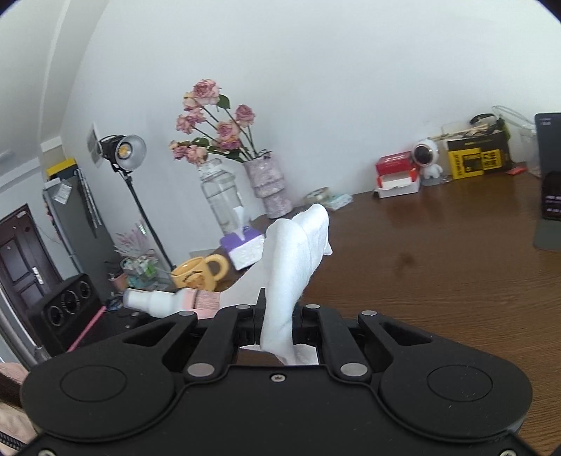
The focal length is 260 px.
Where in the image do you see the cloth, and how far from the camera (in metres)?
(298, 260), 0.109 metres

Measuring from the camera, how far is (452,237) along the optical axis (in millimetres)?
387

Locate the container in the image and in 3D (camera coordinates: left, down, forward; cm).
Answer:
(165, 301), at (8.4, 5.4, 18.0)

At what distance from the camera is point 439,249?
1.249 feet

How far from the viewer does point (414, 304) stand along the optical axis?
0.30 meters

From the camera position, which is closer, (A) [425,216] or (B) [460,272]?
(B) [460,272]

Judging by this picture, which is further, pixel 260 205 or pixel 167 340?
pixel 260 205

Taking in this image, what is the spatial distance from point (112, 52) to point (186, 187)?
115.8cm

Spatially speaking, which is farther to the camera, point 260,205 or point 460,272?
point 260,205

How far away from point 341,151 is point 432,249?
527 millimetres

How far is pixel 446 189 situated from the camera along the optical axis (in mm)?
570

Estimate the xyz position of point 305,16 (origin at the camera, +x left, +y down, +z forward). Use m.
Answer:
(-0.094, -0.696, 0.632)

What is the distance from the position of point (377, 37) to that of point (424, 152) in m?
0.37

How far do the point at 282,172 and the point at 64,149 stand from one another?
3.20 metres

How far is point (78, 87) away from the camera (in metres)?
1.61

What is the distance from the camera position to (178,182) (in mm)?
1359

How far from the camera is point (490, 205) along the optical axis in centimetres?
40.7

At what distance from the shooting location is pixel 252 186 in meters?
0.93

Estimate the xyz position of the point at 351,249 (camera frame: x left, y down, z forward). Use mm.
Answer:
(-152, 40, 516)
